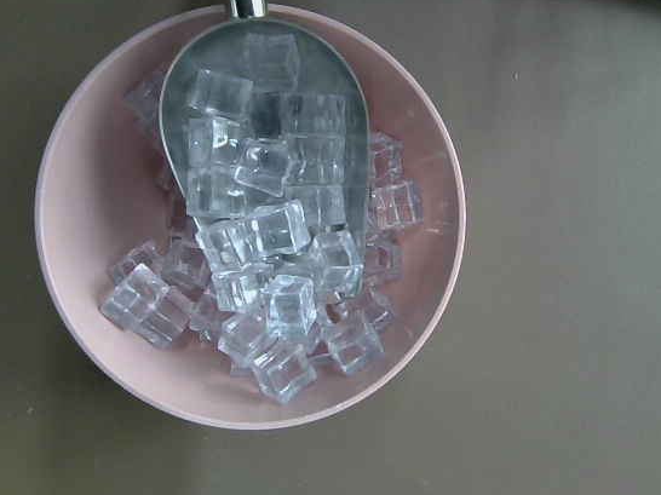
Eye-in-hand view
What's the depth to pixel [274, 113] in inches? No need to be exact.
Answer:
11
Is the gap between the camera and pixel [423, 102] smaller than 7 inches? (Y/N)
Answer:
N
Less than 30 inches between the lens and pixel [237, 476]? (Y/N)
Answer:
Y
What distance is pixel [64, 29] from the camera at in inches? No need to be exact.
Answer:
14
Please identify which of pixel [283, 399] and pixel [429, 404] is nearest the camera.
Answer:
pixel [283, 399]
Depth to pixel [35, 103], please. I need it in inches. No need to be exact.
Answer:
14
